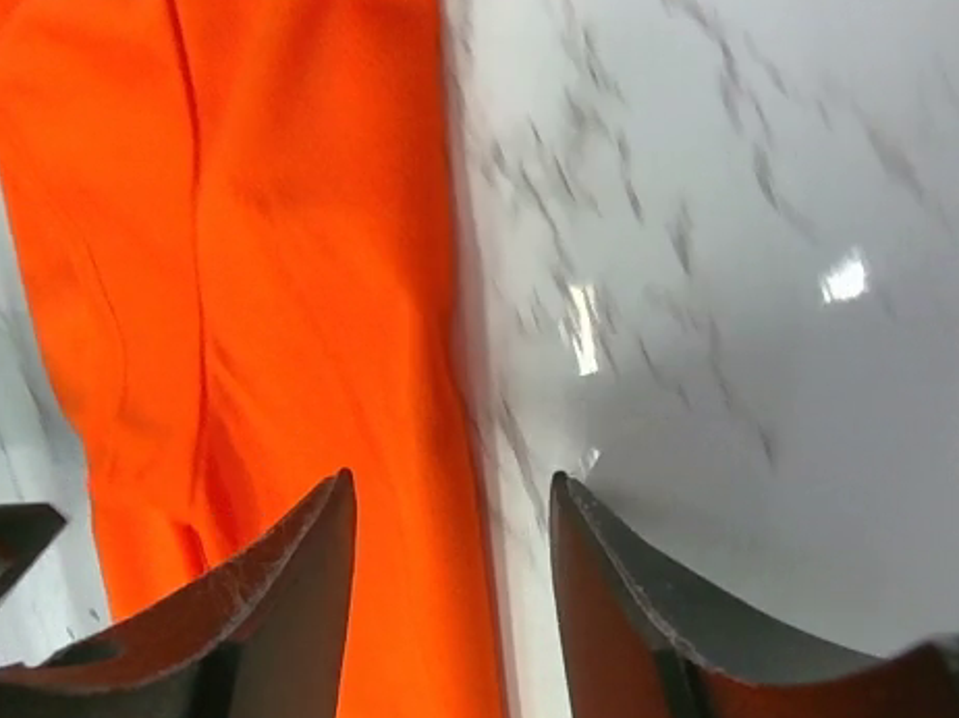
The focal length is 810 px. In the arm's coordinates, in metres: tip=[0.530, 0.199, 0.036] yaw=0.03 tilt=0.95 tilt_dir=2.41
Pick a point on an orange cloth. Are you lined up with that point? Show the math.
Orange cloth: pixel (208, 102)
Spot straight below the gripper: (520, 470)
Offset right in the picture ≈ -0.083 m
Offset up in the picture ≈ 0.074 m
Picture right, in the arm's axes = (cos(yaw), sin(yaw)) = (cos(0.03), sin(0.03)) = (1.000, 0.030)
Picture up, in the arm's axes = (-sin(yaw), cos(yaw)) = (-0.030, 1.000)
Move = offset right · picture right + offset up · picture up = -0.083 · (1.000, 0.030) + 0.074 · (-0.030, 1.000) = (-0.085, 0.072) m
Goal = tip + move = (0.530, 0.199) + (-0.085, 0.072) = (0.445, 0.271) m
Length of the move = √((-0.085)² + 0.072²) = 0.111 m
Lined up (within 0.02 m)? 0.111 ≥ 0.02, so no
